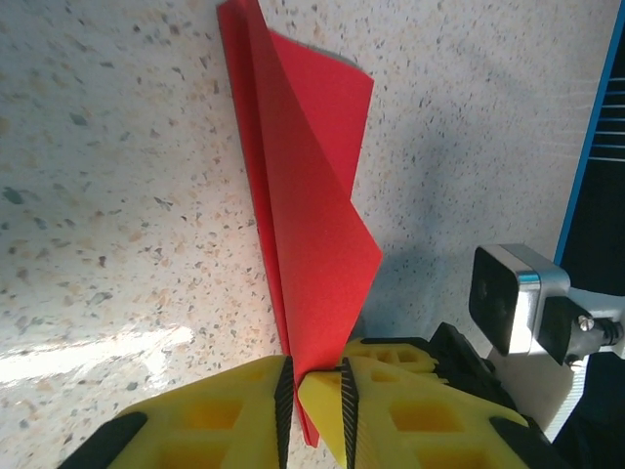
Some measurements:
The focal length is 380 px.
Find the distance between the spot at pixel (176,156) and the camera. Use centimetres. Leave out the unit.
12.7

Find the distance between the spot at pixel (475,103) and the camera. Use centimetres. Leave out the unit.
26.2

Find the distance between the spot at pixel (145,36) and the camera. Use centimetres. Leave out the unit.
11.3

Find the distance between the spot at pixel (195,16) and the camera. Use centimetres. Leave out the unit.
12.2

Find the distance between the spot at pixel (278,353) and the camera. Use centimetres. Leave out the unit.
18.2

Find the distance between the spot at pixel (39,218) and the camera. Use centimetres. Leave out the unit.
10.5

